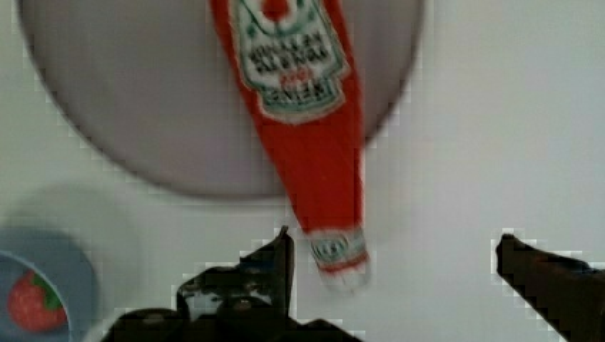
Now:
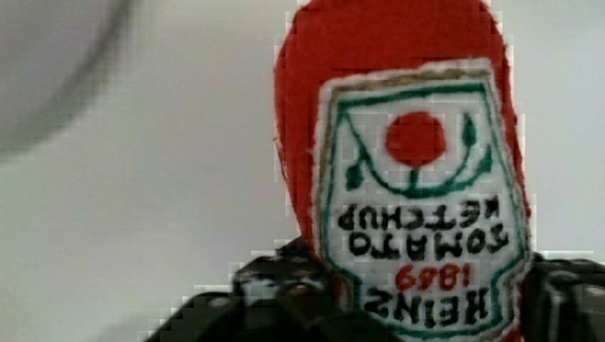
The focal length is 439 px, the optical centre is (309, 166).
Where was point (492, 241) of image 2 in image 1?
moved
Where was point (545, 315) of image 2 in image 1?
on the gripper
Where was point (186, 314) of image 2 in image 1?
on the gripper
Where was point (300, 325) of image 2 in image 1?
on the gripper
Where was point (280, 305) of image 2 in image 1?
on the gripper
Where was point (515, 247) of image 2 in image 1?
moved
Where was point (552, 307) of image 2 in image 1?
on the gripper
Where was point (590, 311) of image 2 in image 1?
on the gripper
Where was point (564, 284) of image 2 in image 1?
on the gripper
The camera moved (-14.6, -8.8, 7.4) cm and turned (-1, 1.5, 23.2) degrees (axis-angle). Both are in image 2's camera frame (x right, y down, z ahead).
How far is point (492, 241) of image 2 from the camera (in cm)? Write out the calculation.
Match in image 1: it moved, so can't triangulate
Estimated depth ≈ 13.5 cm
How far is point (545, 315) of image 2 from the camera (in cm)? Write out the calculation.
Match in image 1: it moves with the camera, so can't triangulate
Estimated depth ≈ 11.8 cm
